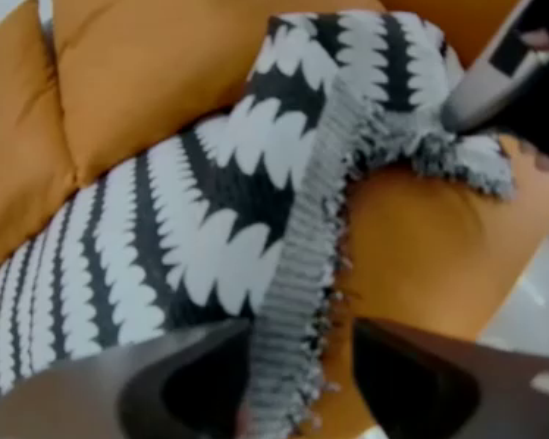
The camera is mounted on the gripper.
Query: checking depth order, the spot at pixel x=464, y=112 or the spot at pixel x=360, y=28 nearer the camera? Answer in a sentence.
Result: The closer one is the spot at pixel x=464, y=112.
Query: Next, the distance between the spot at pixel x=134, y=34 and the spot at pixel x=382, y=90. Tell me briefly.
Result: 264 millimeters or so.
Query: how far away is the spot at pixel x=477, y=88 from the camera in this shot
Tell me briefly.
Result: 86 millimeters.
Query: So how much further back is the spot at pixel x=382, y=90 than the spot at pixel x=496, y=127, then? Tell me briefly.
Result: Estimated 58 millimeters.
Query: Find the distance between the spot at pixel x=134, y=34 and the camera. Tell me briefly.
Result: About 182 millimeters from the camera.
